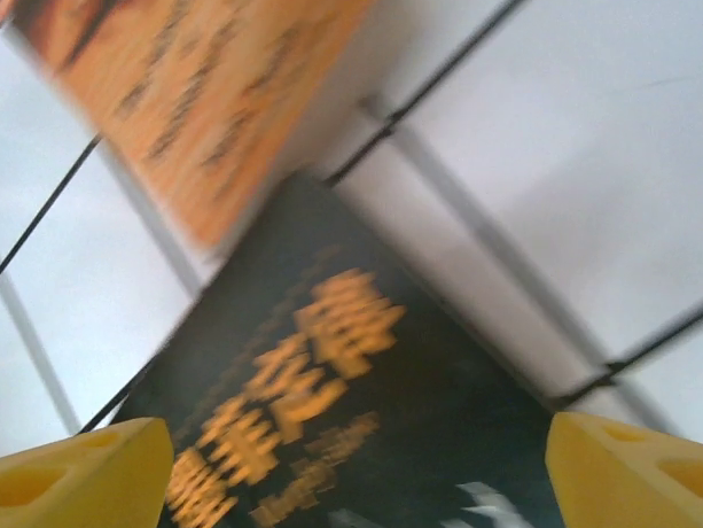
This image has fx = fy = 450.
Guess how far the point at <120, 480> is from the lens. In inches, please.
About 3.0 inches.
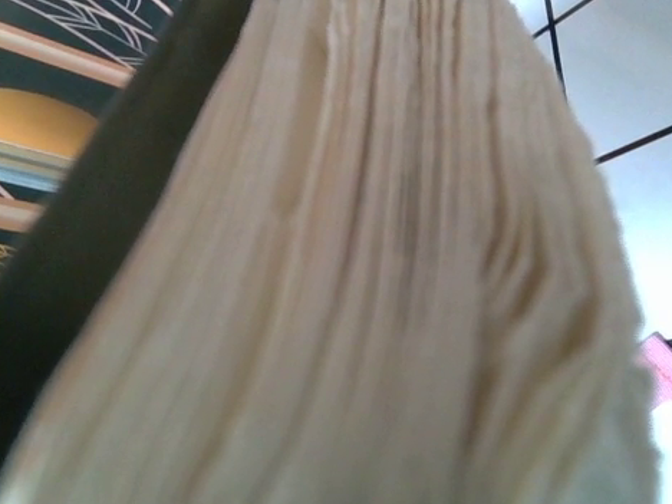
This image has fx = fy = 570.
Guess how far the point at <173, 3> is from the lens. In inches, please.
About 20.5 inches.
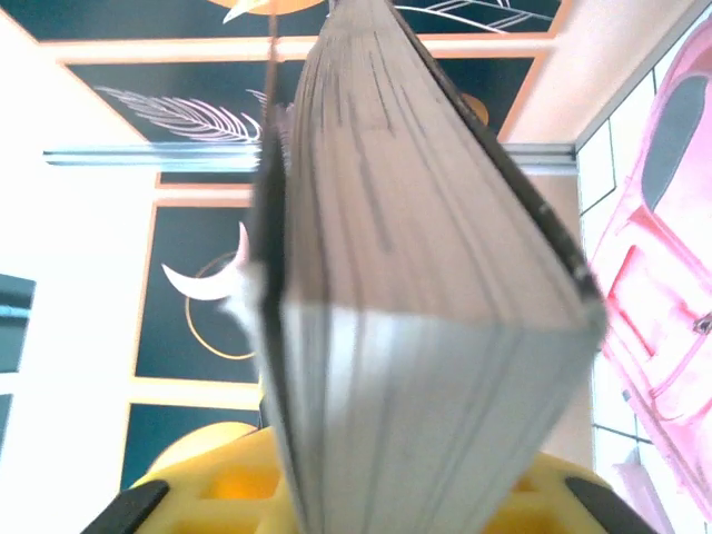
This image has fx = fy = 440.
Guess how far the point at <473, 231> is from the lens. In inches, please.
About 2.0 inches.
